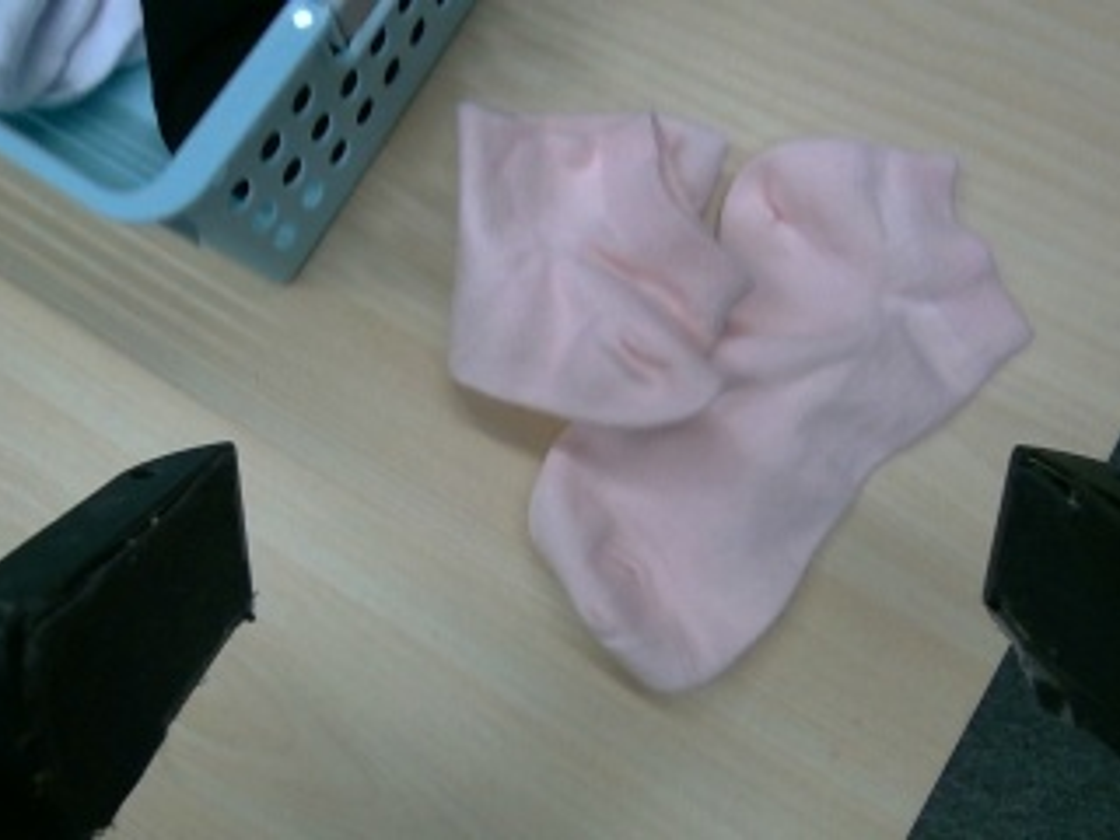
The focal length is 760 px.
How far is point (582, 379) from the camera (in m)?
0.239
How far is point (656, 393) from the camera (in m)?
0.237
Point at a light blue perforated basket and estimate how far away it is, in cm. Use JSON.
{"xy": [250, 190], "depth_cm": 20.0}
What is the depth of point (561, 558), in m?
0.233
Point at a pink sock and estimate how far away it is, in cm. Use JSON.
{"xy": [687, 512], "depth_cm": 23.2}
